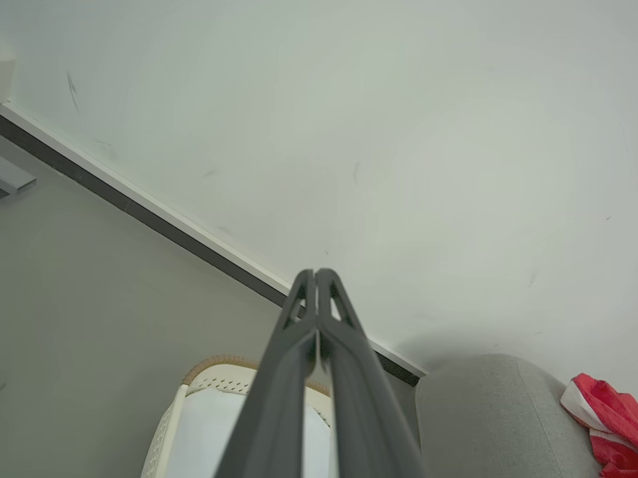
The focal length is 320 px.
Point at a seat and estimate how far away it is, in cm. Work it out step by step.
Location: (482, 411)
Opposite edges: (417, 416), (569, 416)
Span in the image = 569 - 417 = 152 px
Real span ≈ 27.2 cm
Depth = focal length · real span / span in the image = 320 · 27.2 / 152 = 57.3 cm
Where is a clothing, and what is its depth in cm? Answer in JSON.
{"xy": [613, 425], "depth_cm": 49.2}
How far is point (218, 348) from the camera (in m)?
0.632
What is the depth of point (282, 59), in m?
0.496
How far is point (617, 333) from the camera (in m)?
0.734
